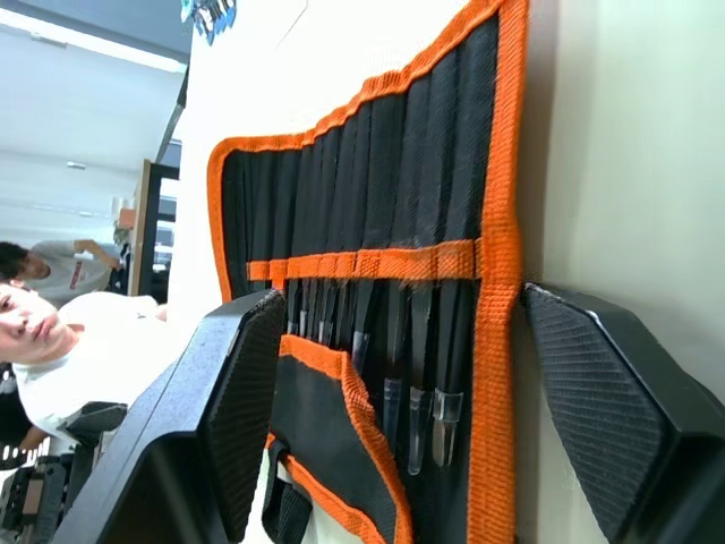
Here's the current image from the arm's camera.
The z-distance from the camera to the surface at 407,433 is 4.7 in.
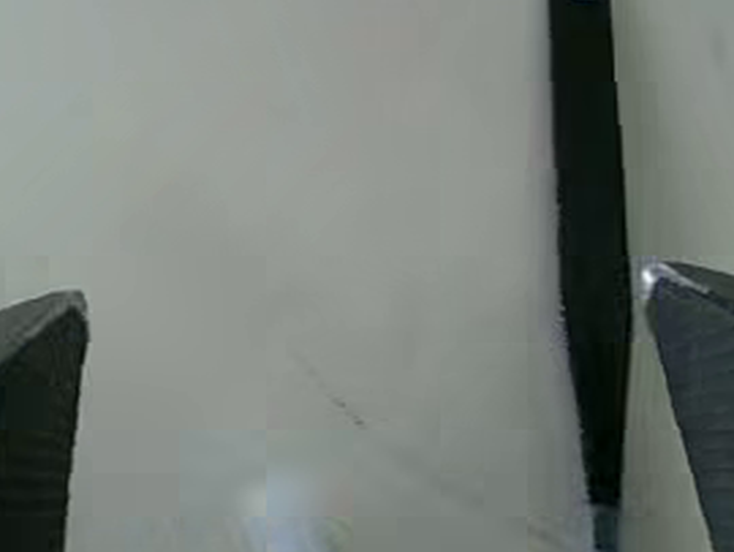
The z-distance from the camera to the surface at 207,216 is 5.1 in.
